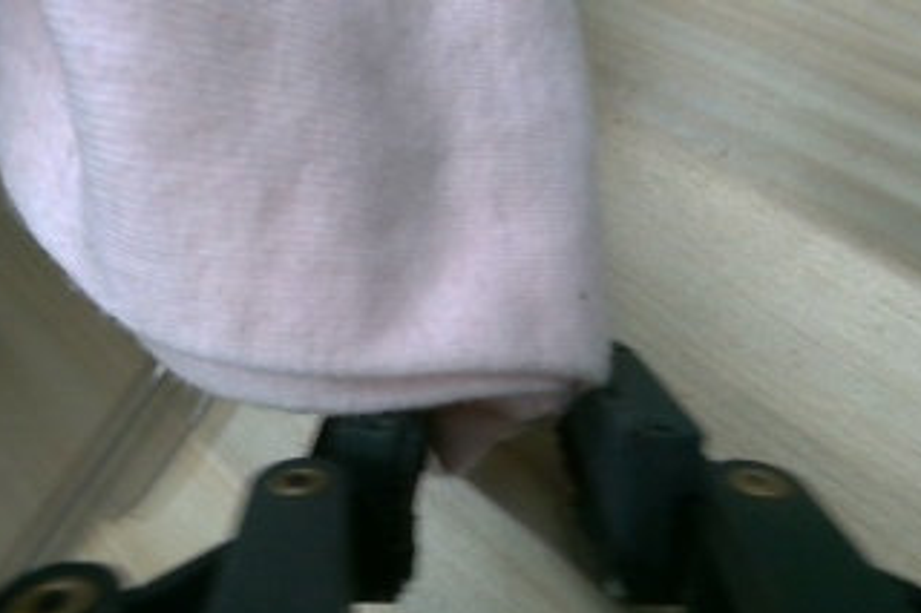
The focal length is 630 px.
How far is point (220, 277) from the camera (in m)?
0.066
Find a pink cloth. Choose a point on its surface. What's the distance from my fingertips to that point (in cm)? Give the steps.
Where the fingertips would meet: pixel (488, 381), depth ≈ 11.2 cm
Pink cloth: pixel (306, 185), depth ≈ 6.6 cm
Ahead = object depth − fingertip depth = 6.6 − 11.2 = -4.6 cm
Right of the fingertips ≈ -2.3 cm
Down from the fingertips ≈ -2.3 cm
Straight-line distance = √(ahead² + right² + down²) = √((-4.6)² + (-2.3)² + (-2.3)²) = 5.6 cm
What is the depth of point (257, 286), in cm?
6.7
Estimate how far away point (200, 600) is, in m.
0.067
